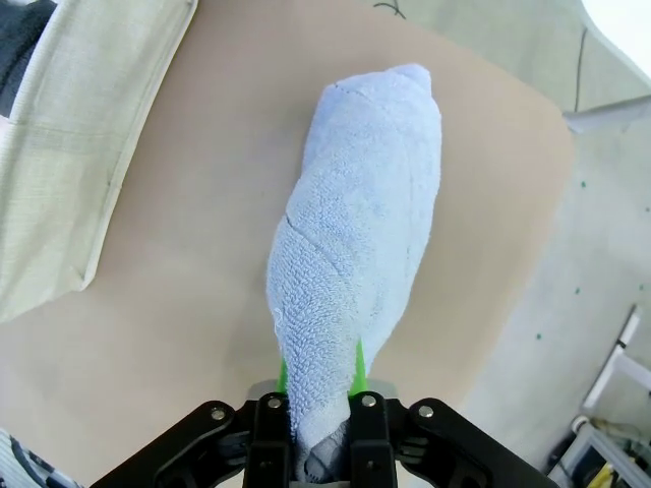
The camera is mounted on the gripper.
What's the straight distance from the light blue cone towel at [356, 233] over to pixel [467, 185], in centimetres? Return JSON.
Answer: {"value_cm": 15.0}
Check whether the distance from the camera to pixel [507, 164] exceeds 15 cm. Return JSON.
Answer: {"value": true}
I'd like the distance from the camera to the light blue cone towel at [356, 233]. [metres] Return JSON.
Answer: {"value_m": 0.161}
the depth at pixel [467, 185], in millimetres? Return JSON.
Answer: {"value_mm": 268}
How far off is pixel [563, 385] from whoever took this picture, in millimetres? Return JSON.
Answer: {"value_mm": 1293}
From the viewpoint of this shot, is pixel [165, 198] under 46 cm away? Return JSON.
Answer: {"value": true}
